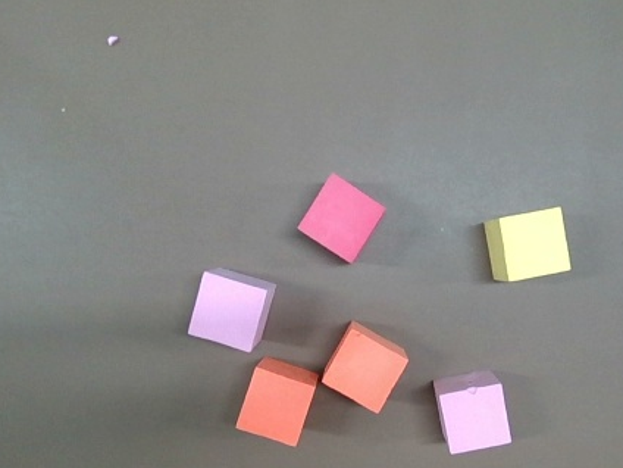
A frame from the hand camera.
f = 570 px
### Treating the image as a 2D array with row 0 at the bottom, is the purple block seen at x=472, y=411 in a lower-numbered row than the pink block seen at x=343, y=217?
Yes.

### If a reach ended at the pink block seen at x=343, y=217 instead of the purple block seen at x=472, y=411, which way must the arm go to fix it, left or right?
Right.

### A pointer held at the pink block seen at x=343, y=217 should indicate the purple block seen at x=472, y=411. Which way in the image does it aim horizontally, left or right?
Right.

